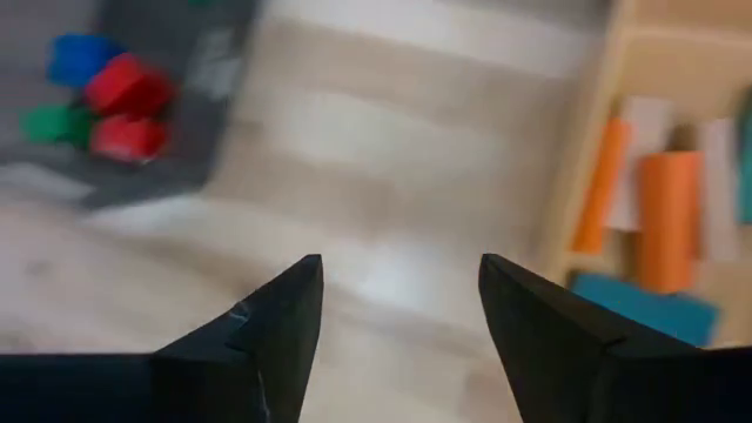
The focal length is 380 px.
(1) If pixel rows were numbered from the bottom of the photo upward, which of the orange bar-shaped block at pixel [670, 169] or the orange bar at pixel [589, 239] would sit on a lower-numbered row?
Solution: The orange bar
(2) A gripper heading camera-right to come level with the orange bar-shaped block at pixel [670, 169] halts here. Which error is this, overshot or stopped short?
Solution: Stopped short
